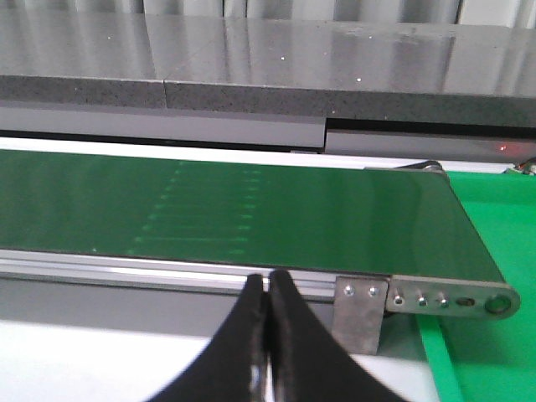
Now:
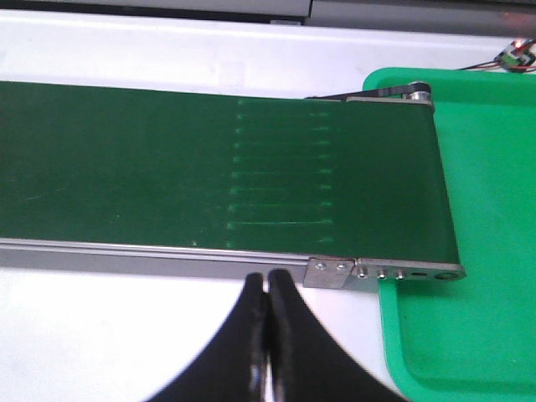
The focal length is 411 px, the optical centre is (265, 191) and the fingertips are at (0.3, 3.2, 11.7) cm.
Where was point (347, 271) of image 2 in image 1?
[382, 304]
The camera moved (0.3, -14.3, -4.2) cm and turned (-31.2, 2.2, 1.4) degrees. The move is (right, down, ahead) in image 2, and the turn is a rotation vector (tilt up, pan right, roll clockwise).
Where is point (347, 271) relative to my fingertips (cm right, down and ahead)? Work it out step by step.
In image 1: (382, 304)
Lens distortion: small
Without the rotation = (382, 304) rotated by (31.2, -2.2, -1.4) degrees = (365, 72)
Parallax in y = 72 − 271 = -199 px
Pixels from centre = 72 − 191 = -119 px
Depth = (focal length × move down − pixels from centre × move ahead) ÷ parallax = (411 × (-14.3) − (-119) × (-4.2)) ÷ (-199) = (-5877.3 − 499.8) ÷ (-199) = -6377.1 ÷ (-199) = 32.0 cm
Right of the camera = (x − centre x) × depth ÷ focal length = (347 − 265) × 32.0 ÷ 411 = 6.4 cm
Down from the camera = (y − centre y) × depth ÷ focal length = (271 − 191) × 32.0 ÷ 411 = 6.2 cm
Offset = (right, down, depth) − fingertips = (6.4, 6.2, 32.0) − (0.3, 3.2, 11.7) = (6.1, 3.0, 20.3) cm
Between the fingers? no
